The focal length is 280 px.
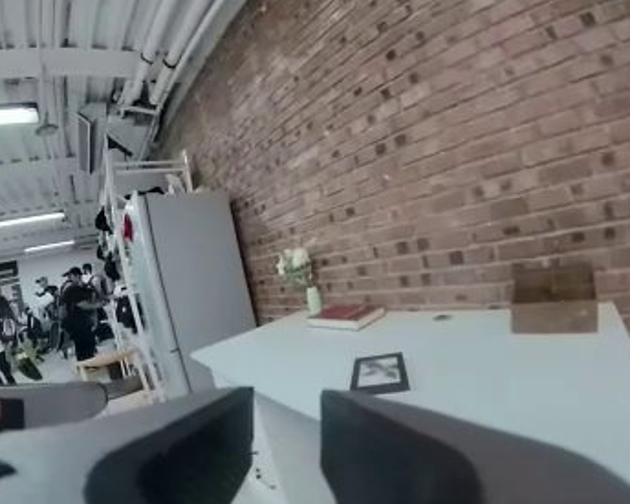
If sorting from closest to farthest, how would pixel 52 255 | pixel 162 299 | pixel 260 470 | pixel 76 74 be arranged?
pixel 260 470
pixel 162 299
pixel 76 74
pixel 52 255

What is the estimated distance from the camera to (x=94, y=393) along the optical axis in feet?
0.477

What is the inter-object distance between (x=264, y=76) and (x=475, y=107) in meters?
1.036

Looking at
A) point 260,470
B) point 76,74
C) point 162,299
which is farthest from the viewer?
point 76,74

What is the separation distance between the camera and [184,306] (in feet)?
4.246

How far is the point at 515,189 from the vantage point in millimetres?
669

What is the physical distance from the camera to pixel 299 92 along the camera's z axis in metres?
1.133

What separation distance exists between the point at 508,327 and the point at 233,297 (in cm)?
130.7

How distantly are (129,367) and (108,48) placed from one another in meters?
2.687

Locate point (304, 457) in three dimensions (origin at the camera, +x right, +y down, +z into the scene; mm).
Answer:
(-19, 613, 710)

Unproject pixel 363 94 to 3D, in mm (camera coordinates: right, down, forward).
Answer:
(184, -573, 930)

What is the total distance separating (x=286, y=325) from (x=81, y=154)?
311.5cm

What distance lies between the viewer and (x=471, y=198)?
759mm

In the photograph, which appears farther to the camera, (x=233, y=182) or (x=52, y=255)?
(x=52, y=255)

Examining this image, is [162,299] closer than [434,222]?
No

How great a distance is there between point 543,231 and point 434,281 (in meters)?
0.357

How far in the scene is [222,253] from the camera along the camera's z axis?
149.6 cm

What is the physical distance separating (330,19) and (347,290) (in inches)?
44.50

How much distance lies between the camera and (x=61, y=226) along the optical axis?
3.339 metres

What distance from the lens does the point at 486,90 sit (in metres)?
0.662

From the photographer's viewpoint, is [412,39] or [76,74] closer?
[412,39]

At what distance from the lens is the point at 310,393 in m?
0.543

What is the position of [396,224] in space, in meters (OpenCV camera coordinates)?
(0.284, -0.096, 0.946)
